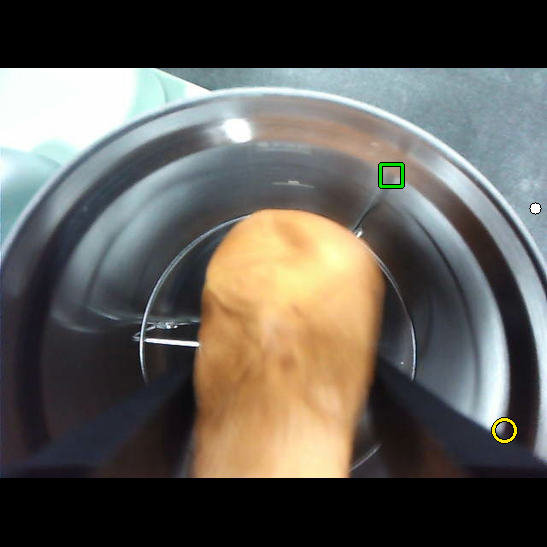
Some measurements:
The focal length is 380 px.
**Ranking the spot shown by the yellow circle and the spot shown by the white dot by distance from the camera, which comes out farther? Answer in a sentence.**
Ranking the spot shown by the yellow circle and the spot shown by the white dot by depth, the farther comes out as the spot shown by the white dot.

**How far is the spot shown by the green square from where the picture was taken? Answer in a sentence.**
The spot shown by the green square appears at a camera distance of 11.4 centimeters.

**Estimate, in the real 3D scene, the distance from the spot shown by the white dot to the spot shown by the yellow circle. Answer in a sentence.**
Measured in 3D, the distance from the spot shown by the white dot to the spot shown by the yellow circle is 17.8 centimeters.

